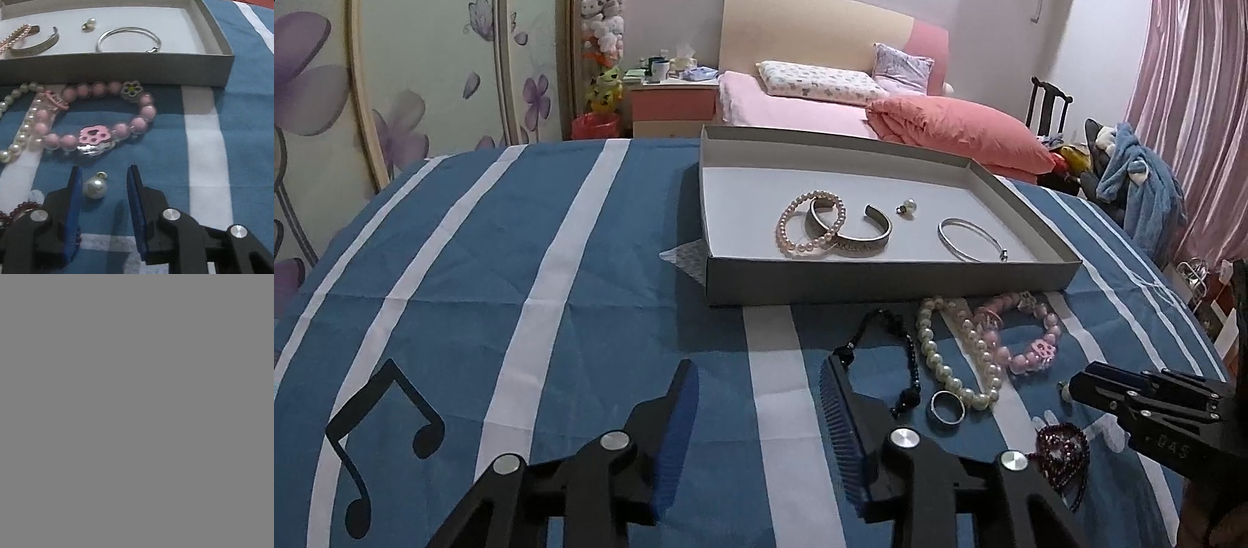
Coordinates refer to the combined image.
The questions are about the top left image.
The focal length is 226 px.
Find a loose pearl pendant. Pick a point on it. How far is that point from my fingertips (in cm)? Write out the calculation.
Where the fingertips would meet: pixel (106, 180), depth ≈ 12.9 cm
Loose pearl pendant: pixel (95, 187), depth ≈ 12.9 cm
Ahead = object depth - fingertip depth = 12.9 - 12.9 = 0.0 cm
Right of the fingertips ≈ -0.7 cm
Down from the fingertips ≈ 0.4 cm
Distance = √(ahead² + right² + down²) = √(0.0² + (-0.7)² + 0.4²) = 0.8 cm
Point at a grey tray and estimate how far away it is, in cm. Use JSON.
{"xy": [83, 70], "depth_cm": 18.8}
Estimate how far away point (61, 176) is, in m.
0.15
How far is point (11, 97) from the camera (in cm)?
19.5
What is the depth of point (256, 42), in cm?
23.1
